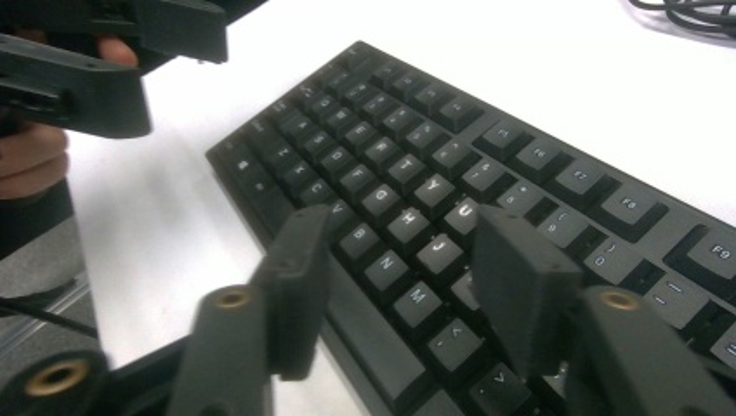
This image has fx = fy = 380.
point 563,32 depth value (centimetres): 23.1
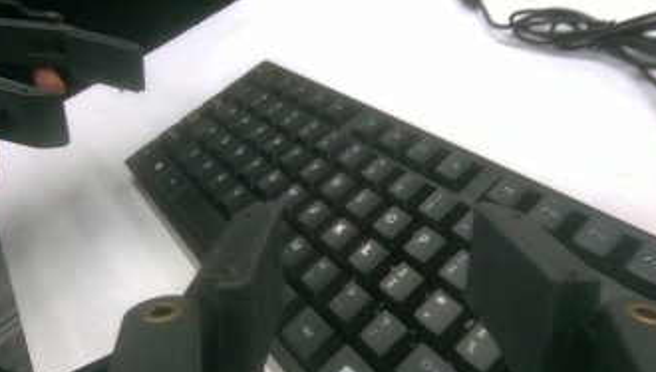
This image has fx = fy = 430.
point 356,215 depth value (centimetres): 19.6
